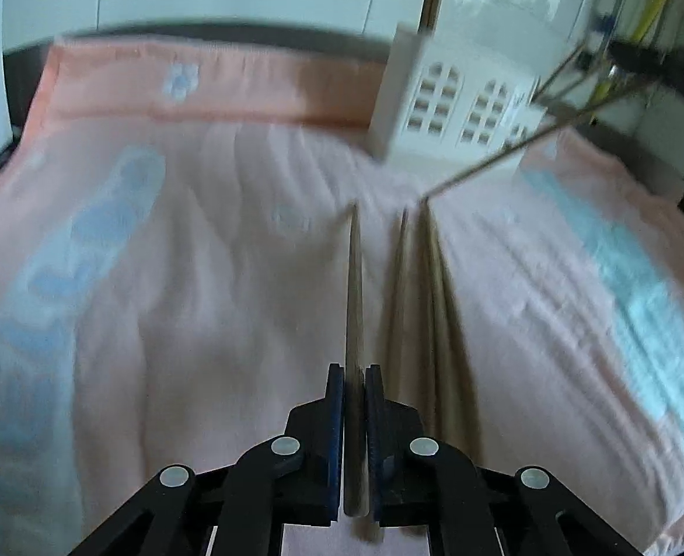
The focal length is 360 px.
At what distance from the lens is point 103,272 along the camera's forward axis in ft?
0.610

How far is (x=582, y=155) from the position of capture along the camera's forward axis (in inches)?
20.22

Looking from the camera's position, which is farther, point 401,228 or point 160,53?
point 160,53

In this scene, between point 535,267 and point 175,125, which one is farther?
point 175,125

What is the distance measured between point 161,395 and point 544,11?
0.637m

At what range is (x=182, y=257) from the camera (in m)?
0.207

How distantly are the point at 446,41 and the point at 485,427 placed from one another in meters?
0.304

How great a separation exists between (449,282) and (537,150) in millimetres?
424

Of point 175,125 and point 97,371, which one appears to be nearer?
point 97,371

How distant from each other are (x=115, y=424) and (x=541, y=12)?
0.656 m

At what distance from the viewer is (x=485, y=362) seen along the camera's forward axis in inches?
7.75

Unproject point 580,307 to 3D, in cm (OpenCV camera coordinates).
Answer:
(20.0, 2.4, 25.4)

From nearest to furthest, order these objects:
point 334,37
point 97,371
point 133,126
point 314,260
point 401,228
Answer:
point 97,371 → point 314,260 → point 401,228 → point 133,126 → point 334,37

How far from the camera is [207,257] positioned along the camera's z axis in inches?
8.28

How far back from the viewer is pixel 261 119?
37.3cm

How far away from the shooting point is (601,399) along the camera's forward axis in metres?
0.188

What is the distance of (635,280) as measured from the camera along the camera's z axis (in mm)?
318

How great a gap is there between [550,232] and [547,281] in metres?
0.100

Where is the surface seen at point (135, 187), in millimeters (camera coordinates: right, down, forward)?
(-168, -74, 251)

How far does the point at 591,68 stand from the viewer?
417 millimetres

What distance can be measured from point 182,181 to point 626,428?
0.381 m

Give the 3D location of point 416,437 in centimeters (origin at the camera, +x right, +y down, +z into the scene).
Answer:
(1.8, 3.8, 7.8)

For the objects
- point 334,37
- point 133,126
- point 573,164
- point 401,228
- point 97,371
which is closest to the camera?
point 97,371
